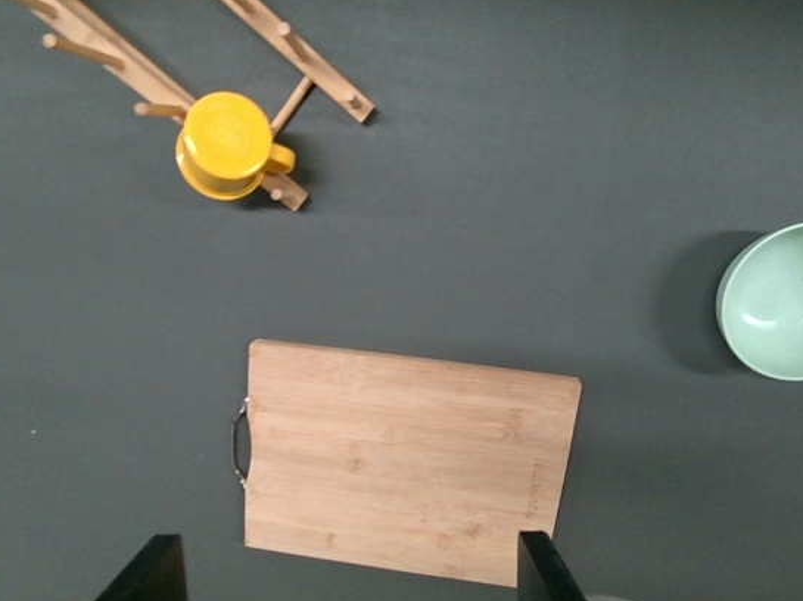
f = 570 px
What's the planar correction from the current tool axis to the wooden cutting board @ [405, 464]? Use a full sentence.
The sideways and vertical offset from the gripper's axis to the wooden cutting board @ [405, 464] is 27 millimetres right and 89 millimetres down.
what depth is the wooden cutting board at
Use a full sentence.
The wooden cutting board sits 591 millimetres from the camera.
